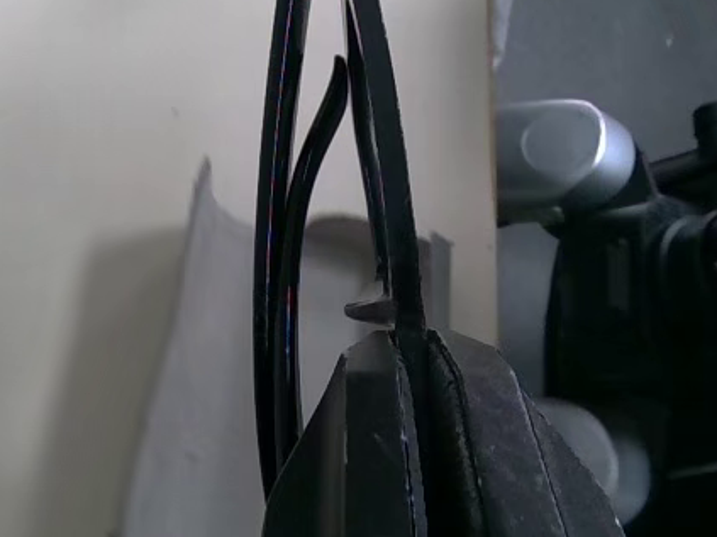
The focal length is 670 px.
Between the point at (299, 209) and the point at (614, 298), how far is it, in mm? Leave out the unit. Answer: 339
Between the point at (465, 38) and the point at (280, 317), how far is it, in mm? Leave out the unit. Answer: 247
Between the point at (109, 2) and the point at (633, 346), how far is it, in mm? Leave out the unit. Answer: 339
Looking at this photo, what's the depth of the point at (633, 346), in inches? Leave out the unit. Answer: 16.0
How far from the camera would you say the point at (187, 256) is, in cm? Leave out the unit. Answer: 23.6
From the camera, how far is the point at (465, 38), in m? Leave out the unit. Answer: 0.323
